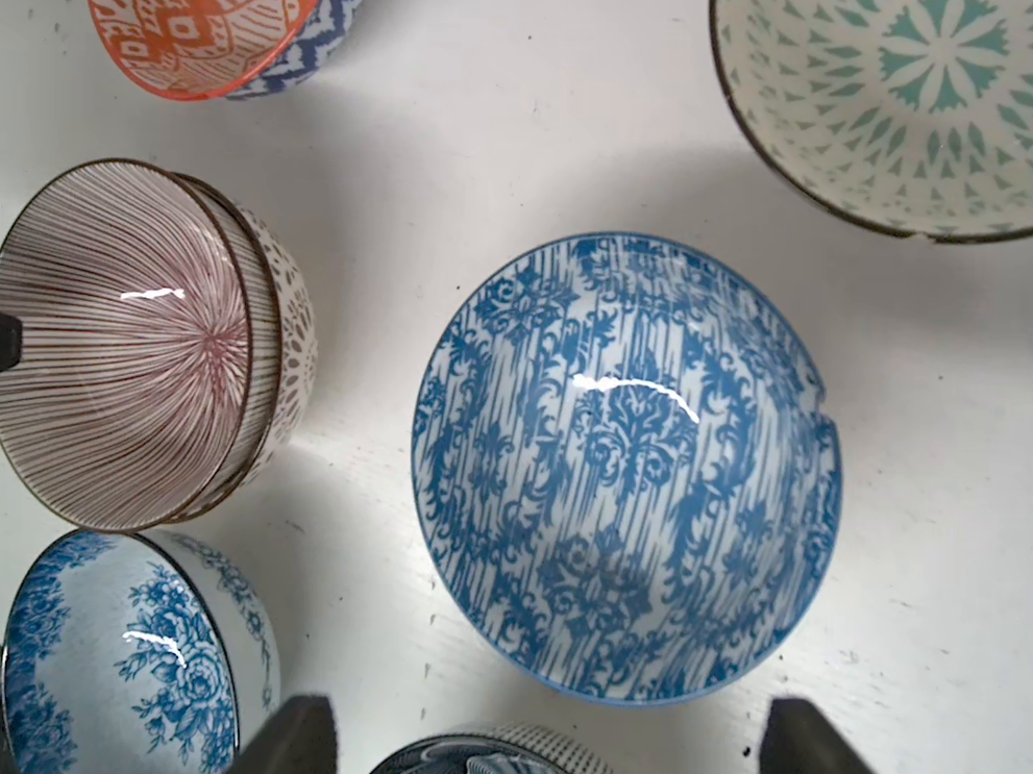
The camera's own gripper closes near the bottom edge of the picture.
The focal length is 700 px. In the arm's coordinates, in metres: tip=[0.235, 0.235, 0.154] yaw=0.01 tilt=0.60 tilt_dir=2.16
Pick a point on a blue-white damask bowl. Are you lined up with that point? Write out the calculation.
Blue-white damask bowl: pixel (620, 462)
Spot straight below the gripper: (684, 521)
Gap right in the picture ≈ -0.021 m
Gap up in the picture ≈ 0.015 m
Picture right, in the arm's axes = (cos(yaw), sin(yaw)) = (cos(0.01), sin(0.01)) = (1.000, 0.010)
Picture up, in the arm's axes = (-sin(yaw), cos(yaw)) = (-0.010, 1.000)
Move = gap right · picture right + gap up · picture up = -0.021 · (1.000, 0.010) + 0.015 · (-0.010, 1.000) = (-0.021, 0.015) m
Target = tip + move = (0.235, 0.235) + (-0.021, 0.015) = (0.214, 0.250) m
Distance to move = √((-0.021)² + 0.015²) = 0.026 m
Lined up (within 0.02 m)? 0.026 ≥ 0.02, so no
